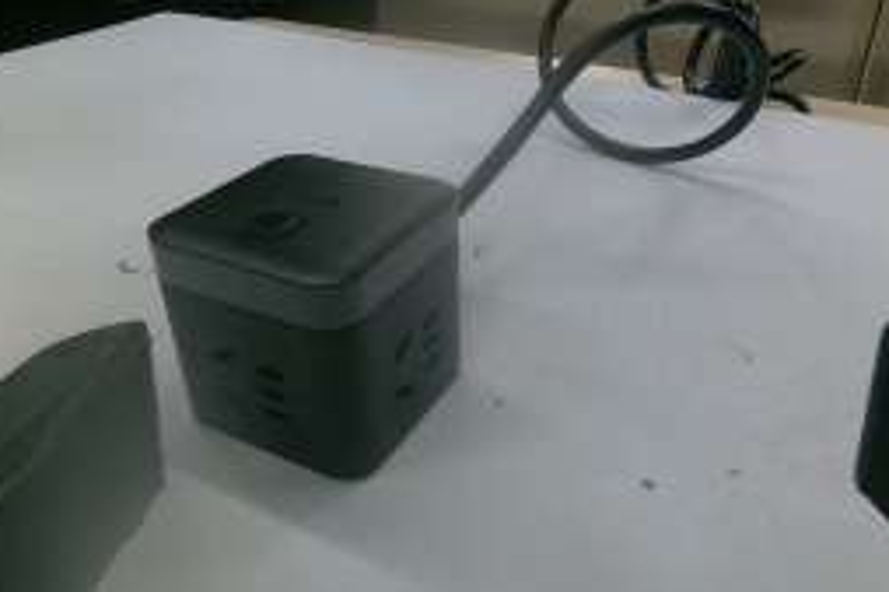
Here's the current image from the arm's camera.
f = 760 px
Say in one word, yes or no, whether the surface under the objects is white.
Yes
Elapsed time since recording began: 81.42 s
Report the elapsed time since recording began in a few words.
81.42 s
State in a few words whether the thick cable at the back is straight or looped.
Looped
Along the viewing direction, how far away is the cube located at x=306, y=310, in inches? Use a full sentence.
The estimated depth of the cube located at x=306, y=310 from the camera is 6.4 inches.
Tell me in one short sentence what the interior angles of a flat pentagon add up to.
The interior angles of a pentagon add up to 540 degrees.
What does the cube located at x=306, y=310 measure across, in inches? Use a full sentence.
From the image, the width of the cube located at x=306, y=310 is estimated at 2.9 inches.
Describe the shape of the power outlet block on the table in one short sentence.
It is a cube with rounded edges.
